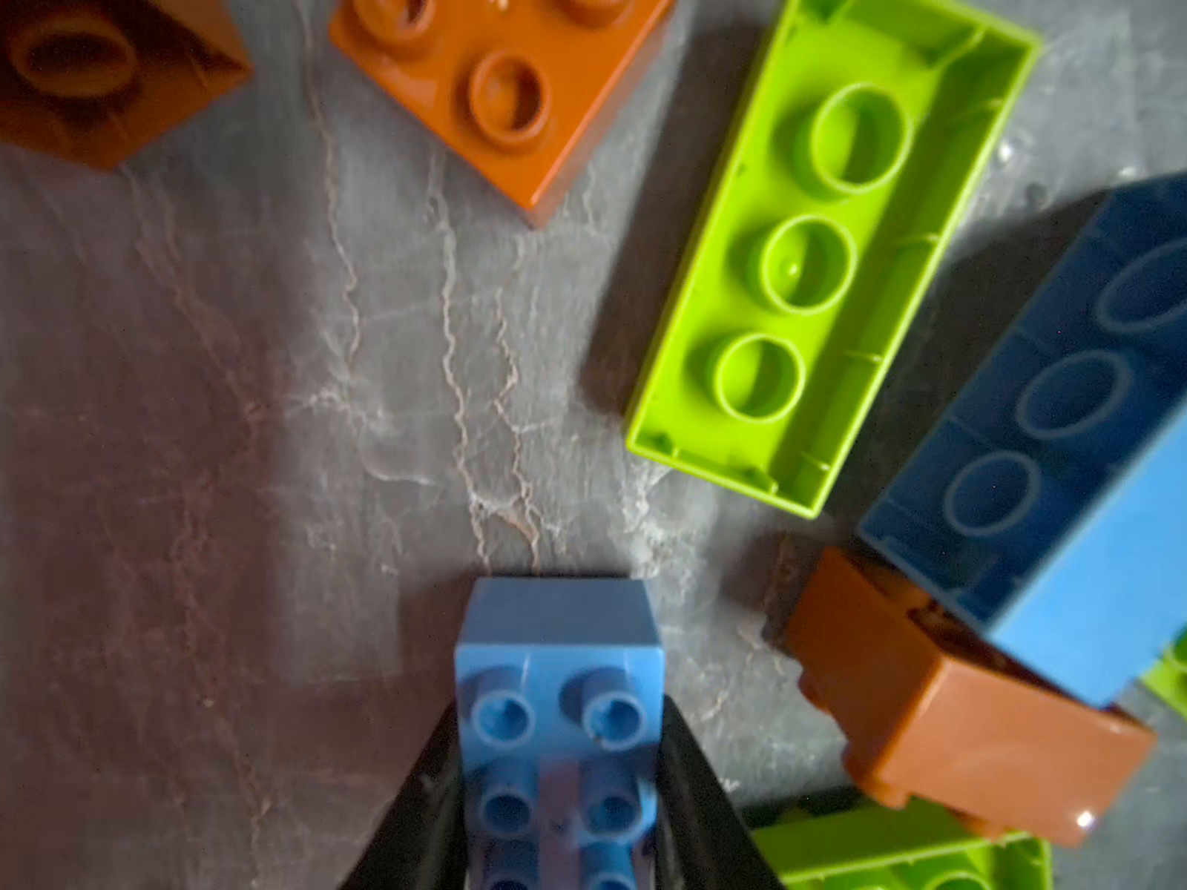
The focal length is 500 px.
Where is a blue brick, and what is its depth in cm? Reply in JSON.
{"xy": [1076, 508], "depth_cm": 6.4}
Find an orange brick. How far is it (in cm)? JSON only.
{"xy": [71, 78], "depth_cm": 6.7}
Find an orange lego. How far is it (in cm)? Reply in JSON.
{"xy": [961, 733], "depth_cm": 6.5}
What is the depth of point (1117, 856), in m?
0.11
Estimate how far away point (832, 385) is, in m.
0.08
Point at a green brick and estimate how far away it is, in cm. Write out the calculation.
Pixel: (887, 84)
Edge pixels: (712, 186), (926, 287)
Apparent size = sqrt((926 - 712)**2 + (287 - 186)**2) = 237 px
True size ~ 3.2 cm
Depth = focal length * true size / apparent size = 500 * 3.2 / 237 = 6.8 cm
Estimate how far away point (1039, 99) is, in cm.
7.6
